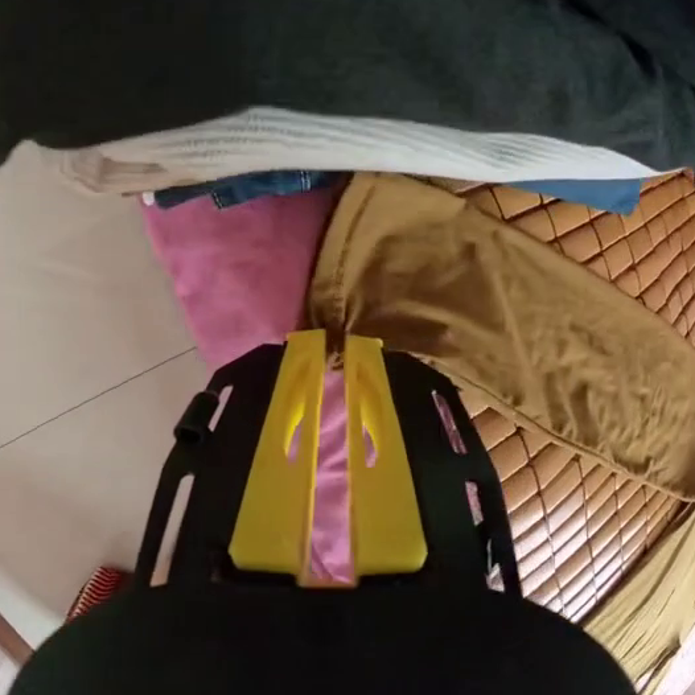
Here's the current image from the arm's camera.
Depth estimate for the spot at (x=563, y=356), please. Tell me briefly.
I'd say 24.0 centimetres.
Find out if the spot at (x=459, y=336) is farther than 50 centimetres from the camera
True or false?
false
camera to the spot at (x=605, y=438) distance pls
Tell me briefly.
Roughly 26.9 centimetres.
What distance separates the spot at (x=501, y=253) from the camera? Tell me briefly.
Somewhere near 22.1 centimetres.
